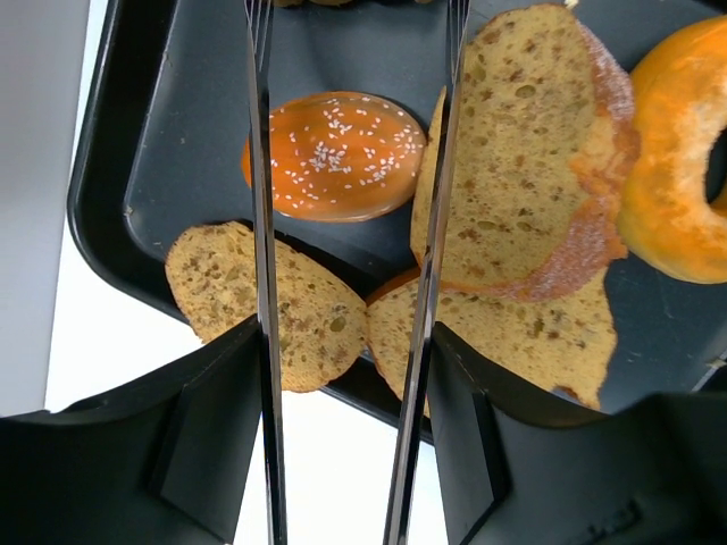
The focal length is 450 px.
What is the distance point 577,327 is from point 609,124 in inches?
3.44

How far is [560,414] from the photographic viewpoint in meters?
0.069

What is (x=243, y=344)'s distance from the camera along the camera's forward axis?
0.120m

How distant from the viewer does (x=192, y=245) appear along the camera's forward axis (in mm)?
222

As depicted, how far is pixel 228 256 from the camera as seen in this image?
21.8 cm

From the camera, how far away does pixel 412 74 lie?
0.200m

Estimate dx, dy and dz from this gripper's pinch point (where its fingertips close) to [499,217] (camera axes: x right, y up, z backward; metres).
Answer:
(0.057, 0.039, -0.018)

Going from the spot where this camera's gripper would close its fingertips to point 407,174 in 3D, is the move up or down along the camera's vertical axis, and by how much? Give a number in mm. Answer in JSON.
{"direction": "up", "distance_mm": 58}

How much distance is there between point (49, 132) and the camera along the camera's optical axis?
0.728 feet

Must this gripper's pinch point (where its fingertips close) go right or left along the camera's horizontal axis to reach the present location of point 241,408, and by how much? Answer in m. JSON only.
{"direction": "left", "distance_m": 0.026}

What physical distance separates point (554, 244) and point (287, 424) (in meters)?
0.186

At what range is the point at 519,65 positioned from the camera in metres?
0.166

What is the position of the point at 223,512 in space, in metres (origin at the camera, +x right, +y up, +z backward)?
(-0.033, -0.056, -0.104)

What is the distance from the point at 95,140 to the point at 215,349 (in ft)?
0.526

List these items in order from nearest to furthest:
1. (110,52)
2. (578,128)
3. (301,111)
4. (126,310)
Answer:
(578,128) < (301,111) < (110,52) < (126,310)

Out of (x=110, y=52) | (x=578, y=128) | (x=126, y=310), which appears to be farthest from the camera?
(x=126, y=310)

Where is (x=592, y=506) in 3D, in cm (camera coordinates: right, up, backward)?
(2.4, -2.4, -4.6)

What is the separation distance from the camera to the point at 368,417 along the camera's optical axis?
256 millimetres

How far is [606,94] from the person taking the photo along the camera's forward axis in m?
0.150

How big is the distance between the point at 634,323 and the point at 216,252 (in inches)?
8.14

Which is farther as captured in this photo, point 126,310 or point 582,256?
point 126,310

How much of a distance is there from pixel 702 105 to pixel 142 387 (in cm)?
19.0

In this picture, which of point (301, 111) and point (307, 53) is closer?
point (301, 111)

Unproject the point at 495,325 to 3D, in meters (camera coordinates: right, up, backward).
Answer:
(0.060, -0.022, -0.201)

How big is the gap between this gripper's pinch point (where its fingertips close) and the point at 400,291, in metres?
0.061

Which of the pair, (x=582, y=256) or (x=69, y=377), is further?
(x=69, y=377)

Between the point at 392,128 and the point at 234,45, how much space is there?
96 millimetres
